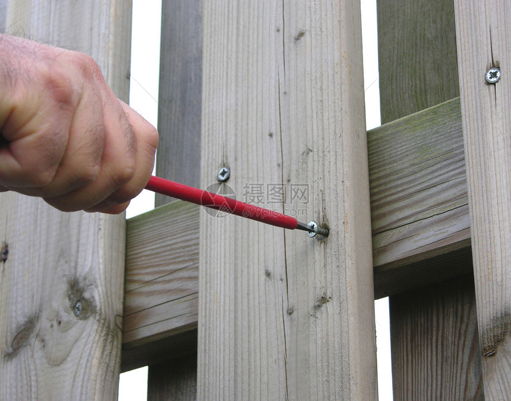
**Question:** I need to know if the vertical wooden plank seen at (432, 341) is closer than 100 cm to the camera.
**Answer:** yes

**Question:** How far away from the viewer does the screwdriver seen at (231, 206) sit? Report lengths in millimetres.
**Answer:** 643

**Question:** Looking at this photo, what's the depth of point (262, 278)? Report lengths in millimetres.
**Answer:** 712

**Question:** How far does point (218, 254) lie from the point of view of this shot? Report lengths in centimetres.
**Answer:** 74.0

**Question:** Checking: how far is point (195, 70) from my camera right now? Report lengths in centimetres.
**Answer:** 94.5

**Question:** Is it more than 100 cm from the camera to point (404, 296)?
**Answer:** no

